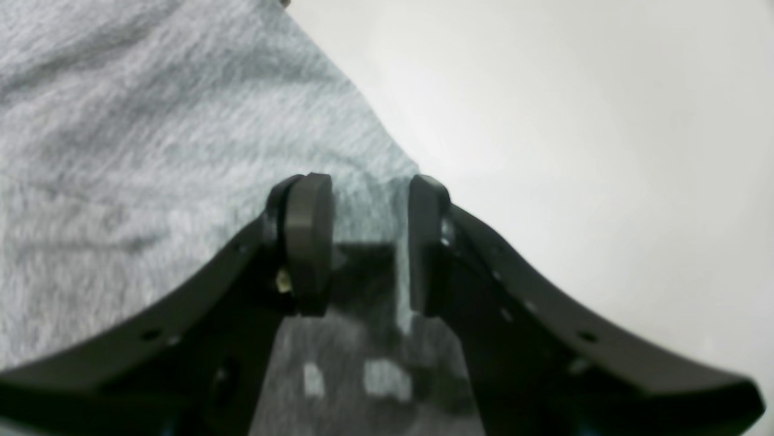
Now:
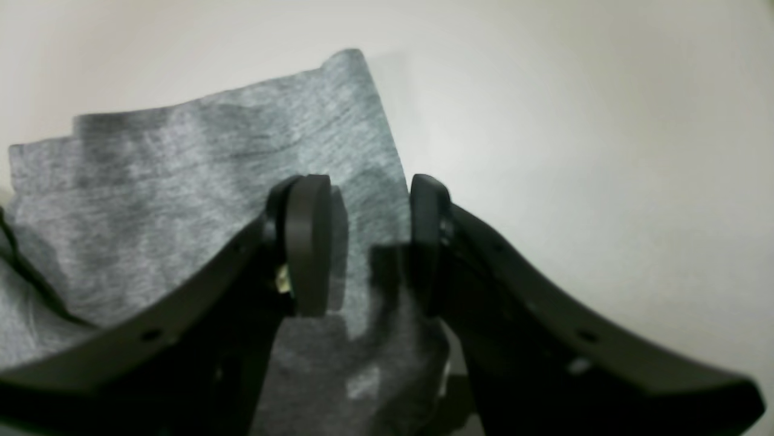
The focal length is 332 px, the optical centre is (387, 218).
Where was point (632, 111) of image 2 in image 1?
[509, 50]
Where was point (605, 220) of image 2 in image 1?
[477, 145]
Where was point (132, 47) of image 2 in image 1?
out of view
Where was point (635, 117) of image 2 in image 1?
[510, 56]
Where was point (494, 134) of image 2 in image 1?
[388, 54]
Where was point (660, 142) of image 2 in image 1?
[527, 80]
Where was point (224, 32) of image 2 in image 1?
out of view
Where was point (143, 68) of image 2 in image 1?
out of view
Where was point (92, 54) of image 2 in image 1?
out of view
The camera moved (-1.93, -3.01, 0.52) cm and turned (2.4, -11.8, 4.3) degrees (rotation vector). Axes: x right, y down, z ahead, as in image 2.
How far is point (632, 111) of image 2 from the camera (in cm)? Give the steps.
Same point in image 1: (509, 50)
Lens distortion: small
Corrected for the turn = (509, 50) rotated by (-2.4, 11.8, -4.3) degrees = (576, 39)
Shift in y = 39 - 111 = -72 px
Pixels from centre = 39 - 218 = -179 px
Depth = (focal length · move down - pixels from centre · move ahead) / shift = (332 · (-3.01) - (-179) · 0.52) / (-72) = (-999.32 - (-93.08)) / (-72) = -906.24 / (-72) = 12.6 cm
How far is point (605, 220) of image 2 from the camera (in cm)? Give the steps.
Same point in image 1: (477, 145)
Lens distortion: small
Corrected for the turn = (477, 145) rotated by (-2.4, 11.8, -4.3) degrees = (549, 145)
Shift in y = 145 - 220 = -75 px
Pixels from centre = 145 - 218 = -73 px
Depth = (focal length · move down - pixels from centre · move ahead) / shift = (332 · (-3.01) - (-73) · 0.52) / (-75) = (-999.32 - (-37.96)) / (-75) = -961.36 / (-75) = 12.8 cm
